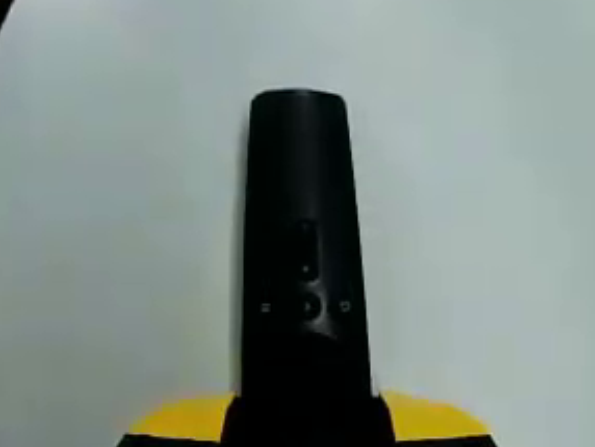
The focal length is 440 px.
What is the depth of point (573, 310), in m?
0.13
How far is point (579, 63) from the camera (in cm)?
18.9
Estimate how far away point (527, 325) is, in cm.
13.3
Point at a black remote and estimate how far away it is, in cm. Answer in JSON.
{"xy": [308, 412], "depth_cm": 10.9}
